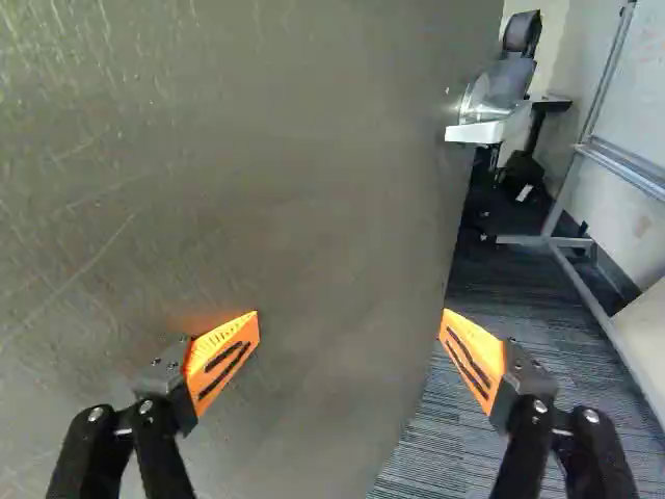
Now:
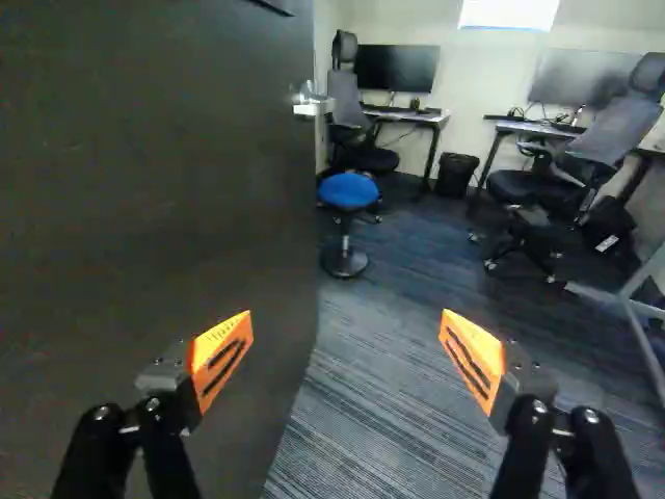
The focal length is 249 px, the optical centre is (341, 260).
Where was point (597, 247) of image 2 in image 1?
[518, 198]
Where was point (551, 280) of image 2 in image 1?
[483, 237]
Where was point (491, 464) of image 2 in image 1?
[467, 425]
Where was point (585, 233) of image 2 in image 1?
[505, 188]
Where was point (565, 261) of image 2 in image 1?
[492, 217]
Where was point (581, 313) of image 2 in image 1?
[514, 260]
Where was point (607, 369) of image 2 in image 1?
[546, 304]
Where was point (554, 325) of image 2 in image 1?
[494, 278]
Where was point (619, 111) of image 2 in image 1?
[502, 73]
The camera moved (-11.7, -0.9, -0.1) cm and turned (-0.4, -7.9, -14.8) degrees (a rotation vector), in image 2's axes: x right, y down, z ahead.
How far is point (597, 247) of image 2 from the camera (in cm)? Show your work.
In image 1: (518, 198)
Lens distortion: small
Corrected for the turn = (518, 198) rotated by (0.4, 7.9, 14.8) degrees = (588, 246)
Disparity in x = 588 - 597 = -9 px, too small to triangulate
Depth by eye: about 186.3 cm
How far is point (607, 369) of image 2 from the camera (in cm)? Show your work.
In image 1: (546, 304)
Lens distortion: too large to triangulate
Depth by eye: about 111.4 cm
